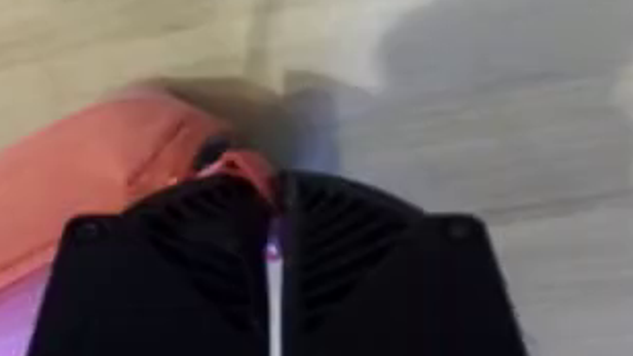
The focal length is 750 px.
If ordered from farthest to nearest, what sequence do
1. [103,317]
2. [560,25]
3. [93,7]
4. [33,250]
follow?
[93,7] → [560,25] → [33,250] → [103,317]

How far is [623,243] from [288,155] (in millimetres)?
121

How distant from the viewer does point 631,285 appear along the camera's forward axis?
0.902 feet

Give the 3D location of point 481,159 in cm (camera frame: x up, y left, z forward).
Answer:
(0.7, -5.8, 27.1)

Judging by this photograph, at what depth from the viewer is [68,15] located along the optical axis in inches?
10.95

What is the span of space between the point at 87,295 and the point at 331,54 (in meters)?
0.159

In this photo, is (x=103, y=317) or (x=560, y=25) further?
(x=560, y=25)

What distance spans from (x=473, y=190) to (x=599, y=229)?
0.044 meters

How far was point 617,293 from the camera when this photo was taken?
0.276 m

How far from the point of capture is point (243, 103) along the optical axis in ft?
0.911

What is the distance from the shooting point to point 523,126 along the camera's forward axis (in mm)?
266

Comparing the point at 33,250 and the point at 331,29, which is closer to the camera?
the point at 33,250

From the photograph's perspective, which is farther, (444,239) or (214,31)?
(214,31)

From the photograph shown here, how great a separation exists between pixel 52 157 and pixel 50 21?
74 mm

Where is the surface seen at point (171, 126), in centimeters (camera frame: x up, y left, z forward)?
(1.6, 4.5, 22.9)

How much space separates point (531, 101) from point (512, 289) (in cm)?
6.9

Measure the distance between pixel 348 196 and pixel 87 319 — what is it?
2.49 inches

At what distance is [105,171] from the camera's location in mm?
224

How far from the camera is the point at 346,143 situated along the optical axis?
0.276m

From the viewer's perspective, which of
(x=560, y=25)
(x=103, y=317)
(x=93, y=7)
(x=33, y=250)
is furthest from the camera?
(x=93, y=7)

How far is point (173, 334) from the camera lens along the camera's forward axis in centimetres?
12.3

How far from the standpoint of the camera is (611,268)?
274 mm

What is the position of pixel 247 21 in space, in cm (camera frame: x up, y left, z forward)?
(5.7, 2.5, 27.0)
